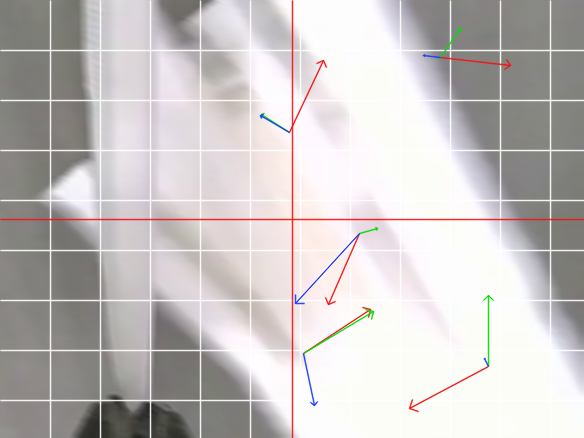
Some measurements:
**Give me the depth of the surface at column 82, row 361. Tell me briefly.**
The depth is 225 millimetres.

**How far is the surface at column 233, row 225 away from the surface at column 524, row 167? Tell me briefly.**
I get 85 millimetres.

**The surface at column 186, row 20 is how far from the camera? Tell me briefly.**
The surface at column 186, row 20 sits about 204 millimetres away.

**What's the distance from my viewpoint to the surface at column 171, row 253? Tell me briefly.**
The surface at column 171, row 253 sits about 214 millimetres away.

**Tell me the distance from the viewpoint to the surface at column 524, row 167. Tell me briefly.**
That's 246 millimetres.

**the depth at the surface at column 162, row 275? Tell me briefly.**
214 millimetres or so.

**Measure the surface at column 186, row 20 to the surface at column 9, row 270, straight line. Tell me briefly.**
Straight line: 76 millimetres.

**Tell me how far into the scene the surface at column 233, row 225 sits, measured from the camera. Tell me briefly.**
215 millimetres, roughly.

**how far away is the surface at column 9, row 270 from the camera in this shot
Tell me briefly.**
Around 212 millimetres.

